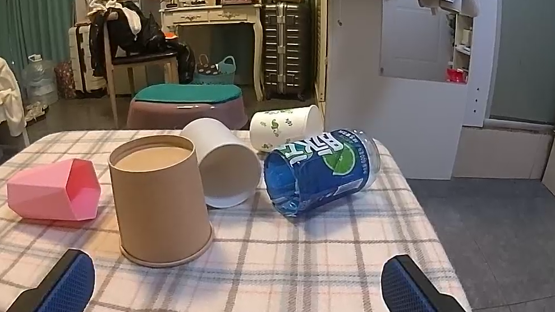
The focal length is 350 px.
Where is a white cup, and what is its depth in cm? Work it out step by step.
Position in the image: (275, 128)
Edge pixels: (250, 133), (324, 124)
Size in the image = √((324 − 250)² + (133 − 124)²) = 75 px
True size ≈ 9.7 cm
Distance = focal length × true size / size in the image = 350 × 9.7 / 75 = 45.3 cm
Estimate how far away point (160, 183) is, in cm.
25.3
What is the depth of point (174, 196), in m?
0.261
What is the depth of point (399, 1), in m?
1.251
